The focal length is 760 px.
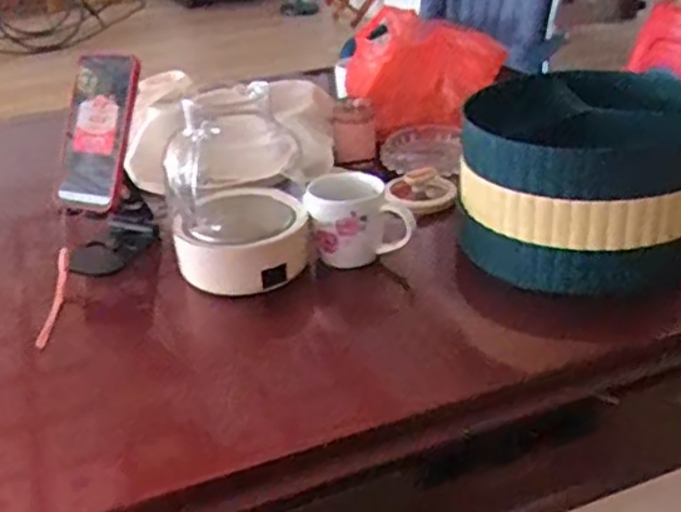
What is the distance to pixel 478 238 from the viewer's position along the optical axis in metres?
0.738

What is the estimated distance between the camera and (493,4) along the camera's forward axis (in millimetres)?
2272

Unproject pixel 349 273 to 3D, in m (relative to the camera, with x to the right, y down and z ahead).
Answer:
(0.010, 0.018, 0.790)

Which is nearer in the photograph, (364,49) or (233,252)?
(233,252)

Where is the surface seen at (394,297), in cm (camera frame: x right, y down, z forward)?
(5.7, 4.4, 80.1)

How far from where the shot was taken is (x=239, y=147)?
2.926 feet

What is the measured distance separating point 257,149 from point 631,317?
45.0cm

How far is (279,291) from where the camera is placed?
791mm

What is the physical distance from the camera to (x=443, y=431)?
2.003 feet

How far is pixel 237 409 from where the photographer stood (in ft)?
2.709

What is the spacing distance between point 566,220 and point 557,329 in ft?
0.395

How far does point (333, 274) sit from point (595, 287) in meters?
0.257

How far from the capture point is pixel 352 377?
835 millimetres

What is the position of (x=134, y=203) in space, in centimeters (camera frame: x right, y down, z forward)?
(-23.3, -5.9, 85.4)

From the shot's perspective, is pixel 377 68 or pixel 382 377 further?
pixel 377 68

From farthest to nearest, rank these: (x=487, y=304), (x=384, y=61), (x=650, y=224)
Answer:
1. (x=384, y=61)
2. (x=487, y=304)
3. (x=650, y=224)

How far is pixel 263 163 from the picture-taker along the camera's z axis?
0.906 metres

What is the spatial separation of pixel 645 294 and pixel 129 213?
548mm

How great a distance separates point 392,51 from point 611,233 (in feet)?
1.560

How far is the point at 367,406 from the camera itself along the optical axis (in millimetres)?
847

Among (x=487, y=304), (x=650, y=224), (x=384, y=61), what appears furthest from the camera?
(x=384, y=61)

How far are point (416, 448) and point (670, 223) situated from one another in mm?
319

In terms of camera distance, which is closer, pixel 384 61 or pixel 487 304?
pixel 487 304
